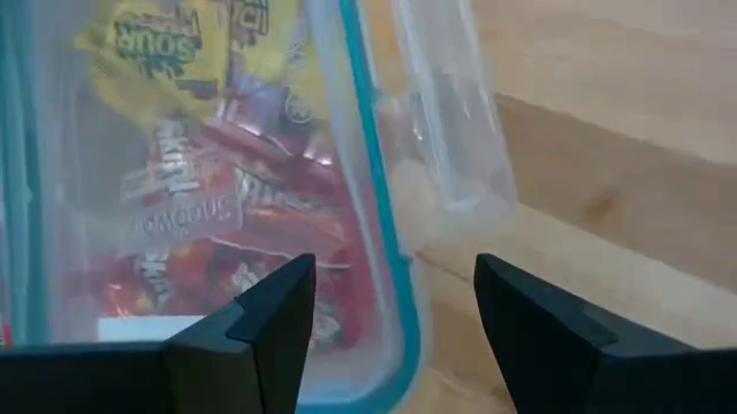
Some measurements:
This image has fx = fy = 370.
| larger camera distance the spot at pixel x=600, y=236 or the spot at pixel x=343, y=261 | spot at pixel x=343, y=261 |
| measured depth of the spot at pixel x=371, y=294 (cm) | 19 |
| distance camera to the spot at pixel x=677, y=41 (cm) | 15 |
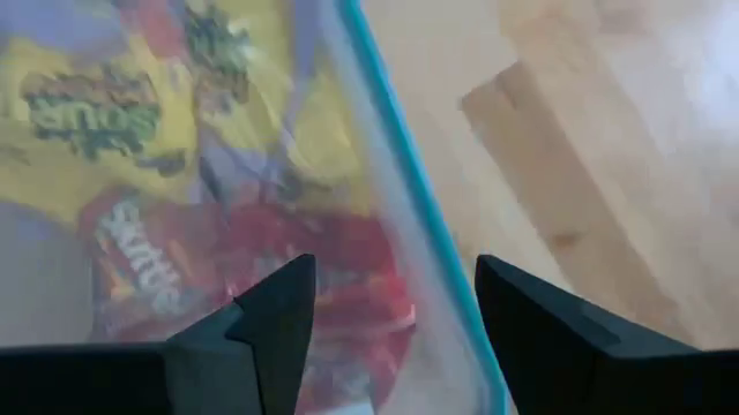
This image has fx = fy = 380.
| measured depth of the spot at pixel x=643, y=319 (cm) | 21 |
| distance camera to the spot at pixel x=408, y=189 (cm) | 20 |
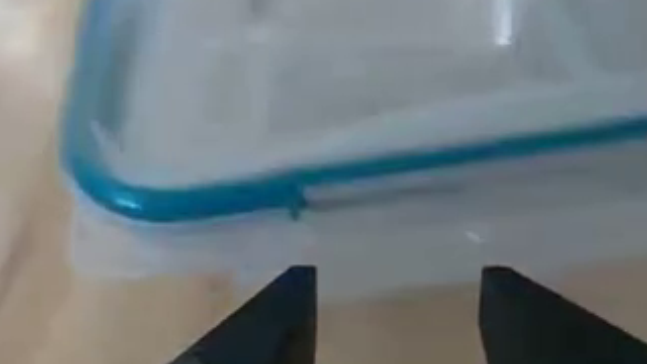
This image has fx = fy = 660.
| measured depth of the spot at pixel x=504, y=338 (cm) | 9 |
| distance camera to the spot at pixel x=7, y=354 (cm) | 18 |
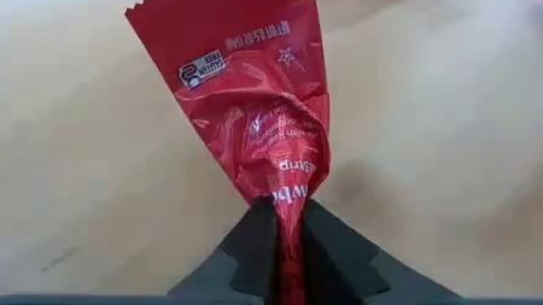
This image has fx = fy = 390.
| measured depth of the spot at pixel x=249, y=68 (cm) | 10 |
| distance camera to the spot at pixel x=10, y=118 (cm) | 13 |
